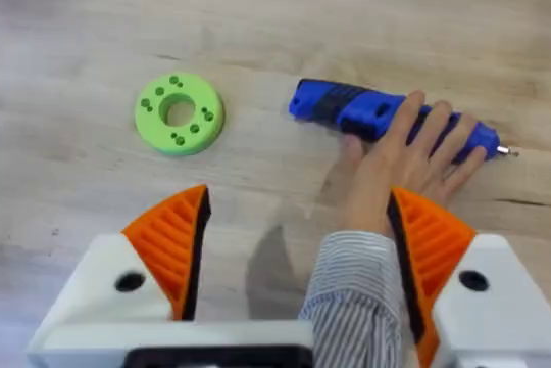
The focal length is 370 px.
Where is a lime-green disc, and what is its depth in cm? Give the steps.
Location: (184, 139)
Edge pixels: (135, 113), (223, 113)
Apparent span = 223 - 135 = 88 px
Real span ≈ 8.4 cm
Depth = focal length · real span / apparent span = 370 · 8.4 / 88 = 35.3 cm
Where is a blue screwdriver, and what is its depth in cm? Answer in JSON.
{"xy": [350, 107], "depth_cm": 34.5}
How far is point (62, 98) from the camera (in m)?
0.37
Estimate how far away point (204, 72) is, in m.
0.39
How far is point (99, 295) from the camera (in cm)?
11.2
